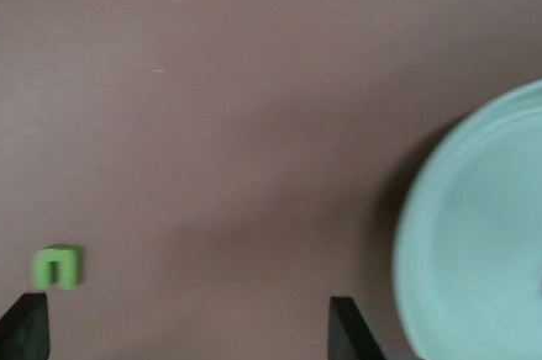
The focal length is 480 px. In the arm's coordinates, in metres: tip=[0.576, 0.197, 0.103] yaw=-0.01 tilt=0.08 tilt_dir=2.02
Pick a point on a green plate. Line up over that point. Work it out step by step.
Green plate: pixel (469, 243)
Where the gripper would land: (209, 229)
Offset right in the picture ≈ 0.145 m
Offset up in the picture ≈ -0.008 m
Picture right, in the arm's axes = (cos(yaw), sin(yaw)) = (cos(-0.01), sin(-0.01)) = (1.000, -0.010)
Picture up, in the arm's axes = (-sin(yaw), cos(yaw)) = (0.010, 1.000)
Move = offset right × picture right + offset up × picture up = 0.145 × (1.000, -0.010) + (-0.008) × (0.010, 1.000) = (0.145, -0.009) m
New position = tip + move = (0.576, 0.197) + (0.145, -0.009) = (0.721, 0.188) m
Length of the move = √(0.145² + (-0.009)²) = 0.145 m
Already lined up (within 0.02 m)? 0.145 ≥ 0.02, so no
